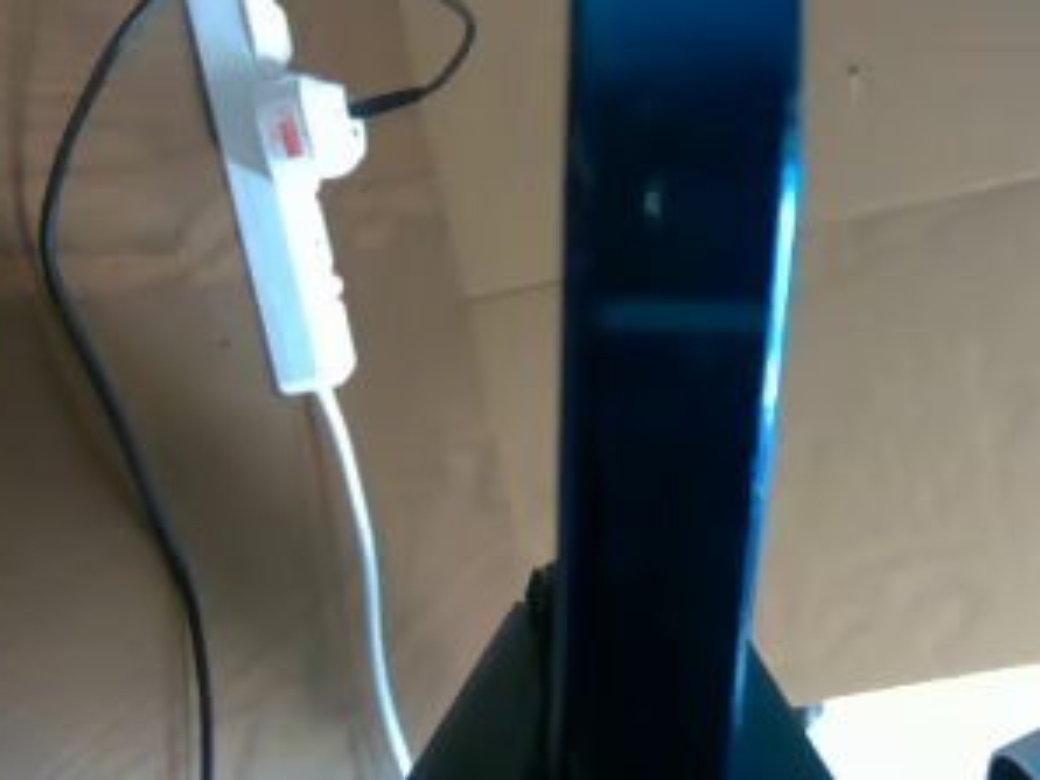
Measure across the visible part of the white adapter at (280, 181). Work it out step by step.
True size ~ 6.2 cm
Edges: (233, 193), (359, 163)
Size in the image = sqrt((359 - 233)**2 + (193 - 163)**2) = 130 px
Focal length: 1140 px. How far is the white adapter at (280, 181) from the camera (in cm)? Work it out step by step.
Depth = focal length * true size / size in the image = 1140 * 6.2 / 130 = 54.4 cm
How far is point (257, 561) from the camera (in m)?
0.503
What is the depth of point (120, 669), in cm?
38.6
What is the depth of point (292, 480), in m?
0.559
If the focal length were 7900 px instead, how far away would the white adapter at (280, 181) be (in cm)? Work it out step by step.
Depth = focal length * true size / size in the image = 7900 * 6.2 / 130 = 376.8 cm
